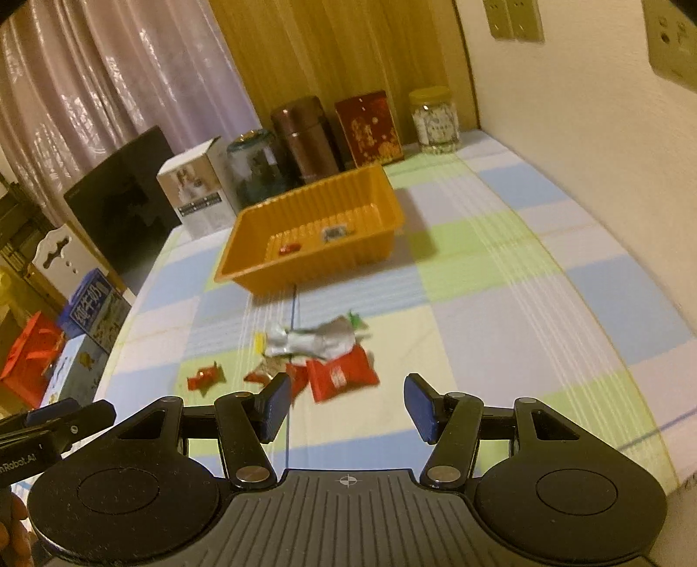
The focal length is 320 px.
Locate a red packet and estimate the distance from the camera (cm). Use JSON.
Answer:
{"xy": [339, 375], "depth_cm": 30.6}

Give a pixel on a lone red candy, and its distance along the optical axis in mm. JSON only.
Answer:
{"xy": [205, 376], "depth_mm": 367}

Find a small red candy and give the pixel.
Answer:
[289, 249]

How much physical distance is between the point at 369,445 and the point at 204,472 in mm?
241

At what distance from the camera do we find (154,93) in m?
1.141

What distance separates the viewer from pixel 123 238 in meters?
0.858

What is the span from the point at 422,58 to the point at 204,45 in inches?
43.98

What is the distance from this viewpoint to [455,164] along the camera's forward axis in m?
0.583

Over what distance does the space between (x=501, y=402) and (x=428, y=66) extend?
0.689 m

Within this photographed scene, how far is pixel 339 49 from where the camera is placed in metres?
0.537

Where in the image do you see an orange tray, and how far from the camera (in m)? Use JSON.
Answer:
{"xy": [244, 257], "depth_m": 0.496}

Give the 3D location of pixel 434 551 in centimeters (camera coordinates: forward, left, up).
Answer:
(3.8, -1.3, -3.8)

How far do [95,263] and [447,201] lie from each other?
1.594 meters

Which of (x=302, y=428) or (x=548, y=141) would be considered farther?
(x=548, y=141)

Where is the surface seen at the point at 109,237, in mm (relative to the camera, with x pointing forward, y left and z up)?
(845, 793, 212)

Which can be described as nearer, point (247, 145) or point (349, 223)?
point (349, 223)

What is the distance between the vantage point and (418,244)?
0.443m

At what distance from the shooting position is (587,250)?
1.111ft

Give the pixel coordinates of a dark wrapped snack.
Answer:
(336,233)

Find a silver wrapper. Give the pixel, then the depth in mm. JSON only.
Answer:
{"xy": [309, 339], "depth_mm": 352}

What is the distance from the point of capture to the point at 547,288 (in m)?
0.323

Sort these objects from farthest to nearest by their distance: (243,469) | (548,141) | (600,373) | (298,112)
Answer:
1. (298,112)
2. (548,141)
3. (600,373)
4. (243,469)

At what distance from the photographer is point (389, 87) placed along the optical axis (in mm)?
606
